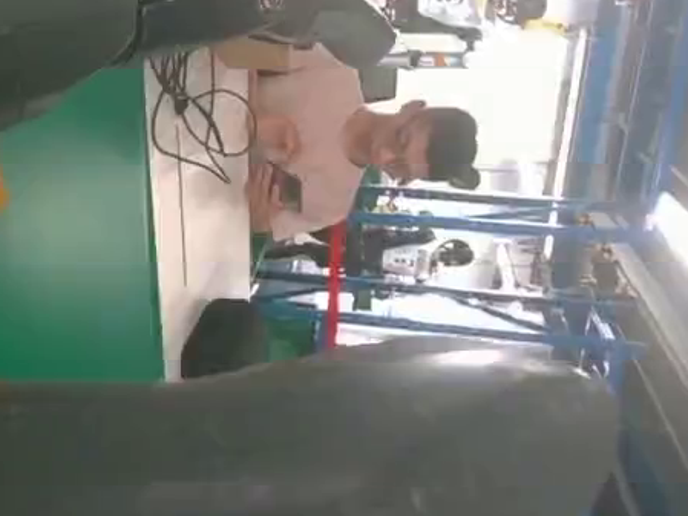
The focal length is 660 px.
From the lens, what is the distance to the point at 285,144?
5.091 feet

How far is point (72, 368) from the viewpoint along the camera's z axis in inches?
27.96

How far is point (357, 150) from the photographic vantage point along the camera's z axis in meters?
1.62

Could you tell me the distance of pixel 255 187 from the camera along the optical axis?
1.46 m
